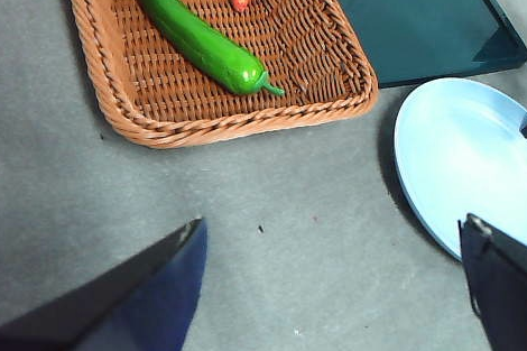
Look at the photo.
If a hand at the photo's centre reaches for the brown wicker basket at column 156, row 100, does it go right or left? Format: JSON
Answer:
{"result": "left"}
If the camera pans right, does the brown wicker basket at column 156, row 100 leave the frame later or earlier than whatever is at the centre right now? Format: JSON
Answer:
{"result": "earlier"}
